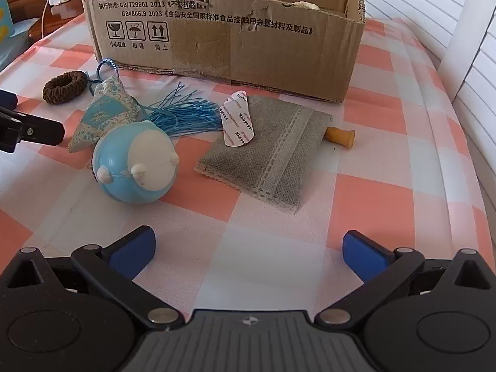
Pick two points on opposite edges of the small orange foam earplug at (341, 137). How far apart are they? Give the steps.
True size ≈ 2.2 cm
Endpoints: (324, 135), (354, 140)
Size in the image = √((354 - 324)² + (140 - 135)²) = 30 px
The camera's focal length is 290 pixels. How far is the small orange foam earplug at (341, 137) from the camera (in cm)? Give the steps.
Depth = focal length · true size / size in the image = 290 · 2.2 / 30 = 21.3 cm
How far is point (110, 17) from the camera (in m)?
0.22
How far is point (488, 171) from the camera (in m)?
0.26
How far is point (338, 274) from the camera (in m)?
0.14
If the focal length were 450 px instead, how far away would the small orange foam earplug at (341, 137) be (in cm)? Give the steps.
Depth = focal length · true size / size in the image = 450 · 2.2 / 30 = 33.0 cm
